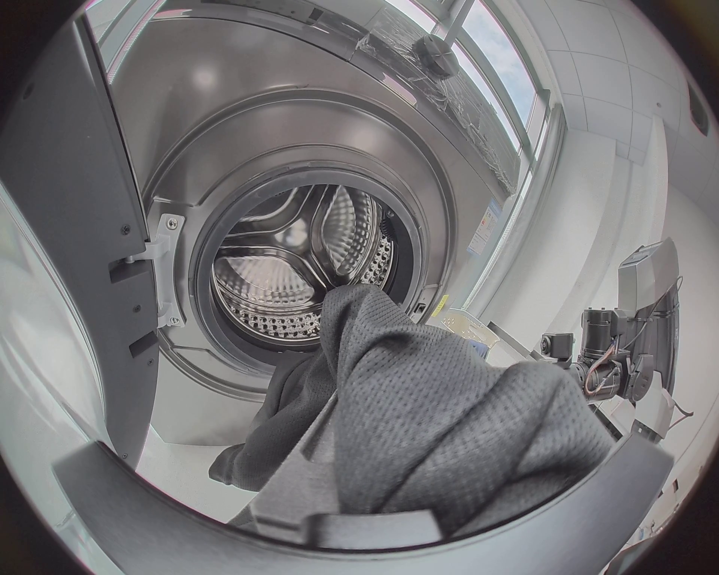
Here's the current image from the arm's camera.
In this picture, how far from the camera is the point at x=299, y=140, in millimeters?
149 millimeters

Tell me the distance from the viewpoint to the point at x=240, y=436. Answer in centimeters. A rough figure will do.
32 centimeters

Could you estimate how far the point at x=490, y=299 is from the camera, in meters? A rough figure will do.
1.88 meters

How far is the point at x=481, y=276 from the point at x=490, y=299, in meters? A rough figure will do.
0.30 meters

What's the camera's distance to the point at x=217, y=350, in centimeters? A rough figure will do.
21 centimeters

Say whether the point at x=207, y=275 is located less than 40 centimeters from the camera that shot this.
Yep

